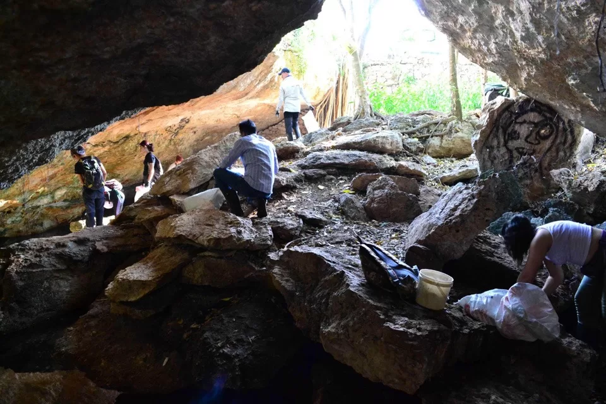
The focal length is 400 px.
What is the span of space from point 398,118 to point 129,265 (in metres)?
6.23

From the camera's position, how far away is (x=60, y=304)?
16.0ft

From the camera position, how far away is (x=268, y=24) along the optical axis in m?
3.18

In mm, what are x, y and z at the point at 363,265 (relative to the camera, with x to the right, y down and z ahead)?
(495, 515, 3229)

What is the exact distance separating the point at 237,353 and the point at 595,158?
5.14 m

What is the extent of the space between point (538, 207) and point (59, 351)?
575 cm

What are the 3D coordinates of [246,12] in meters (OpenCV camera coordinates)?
(-0.43, -1.43, 3.01)

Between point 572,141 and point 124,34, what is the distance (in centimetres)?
487

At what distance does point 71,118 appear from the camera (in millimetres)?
3195

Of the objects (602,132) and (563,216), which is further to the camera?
(563,216)

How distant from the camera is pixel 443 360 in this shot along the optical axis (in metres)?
2.79

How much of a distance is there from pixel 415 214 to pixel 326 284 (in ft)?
6.40

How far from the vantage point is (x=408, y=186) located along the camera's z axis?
5.52 meters

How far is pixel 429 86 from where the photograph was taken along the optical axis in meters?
13.9

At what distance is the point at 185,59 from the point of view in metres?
3.24

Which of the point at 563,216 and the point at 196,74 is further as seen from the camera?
the point at 563,216

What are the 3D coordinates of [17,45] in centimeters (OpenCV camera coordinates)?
(-180, -99, 251)

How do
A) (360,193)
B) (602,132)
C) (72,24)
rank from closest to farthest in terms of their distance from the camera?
1. (72,24)
2. (602,132)
3. (360,193)

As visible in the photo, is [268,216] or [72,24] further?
[268,216]

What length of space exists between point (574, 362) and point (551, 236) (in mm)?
911

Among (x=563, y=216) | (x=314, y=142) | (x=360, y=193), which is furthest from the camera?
(x=314, y=142)

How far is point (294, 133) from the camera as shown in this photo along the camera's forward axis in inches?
368

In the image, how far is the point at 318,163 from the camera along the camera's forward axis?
6551 millimetres
